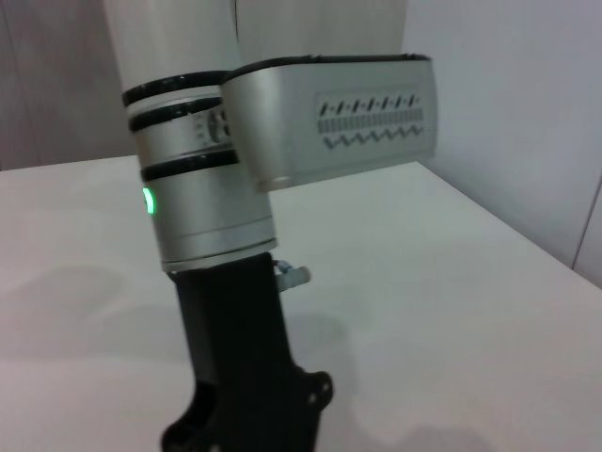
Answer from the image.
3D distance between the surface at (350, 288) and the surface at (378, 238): 4 inches
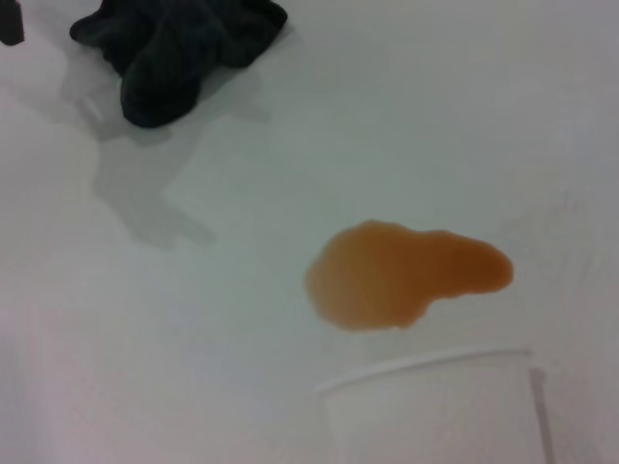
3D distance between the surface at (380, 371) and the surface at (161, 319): 4 inches
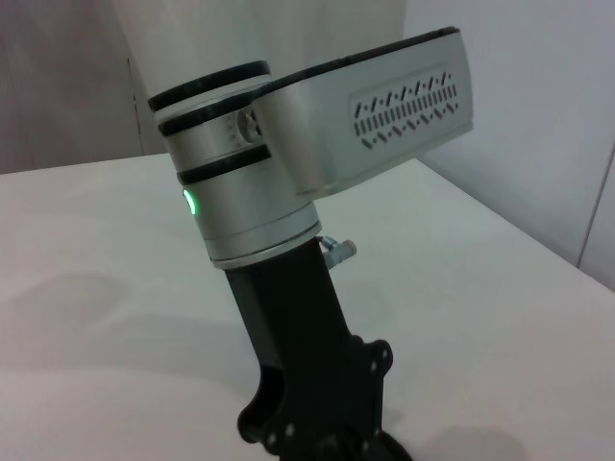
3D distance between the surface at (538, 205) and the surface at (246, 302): 18 inches
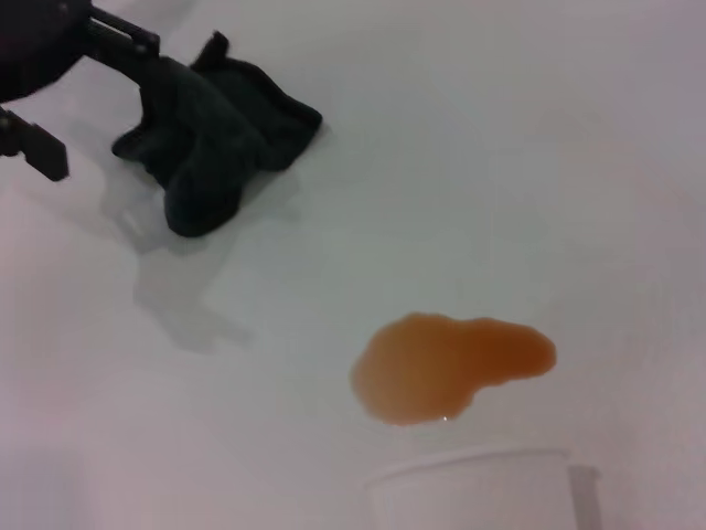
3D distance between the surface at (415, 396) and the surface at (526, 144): 6 inches
